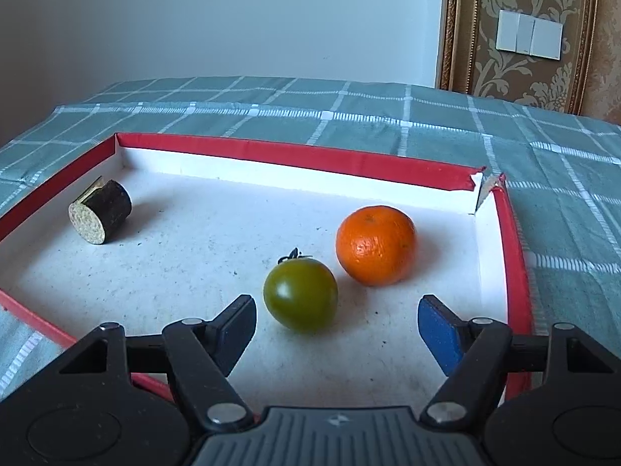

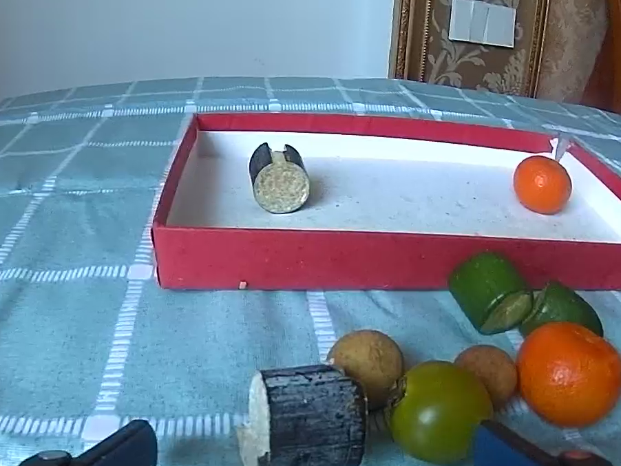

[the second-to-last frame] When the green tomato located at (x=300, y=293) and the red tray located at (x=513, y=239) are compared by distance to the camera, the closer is the green tomato.
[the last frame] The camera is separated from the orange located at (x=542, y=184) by 329 millimetres.
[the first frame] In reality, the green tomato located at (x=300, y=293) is 36 millimetres wide.
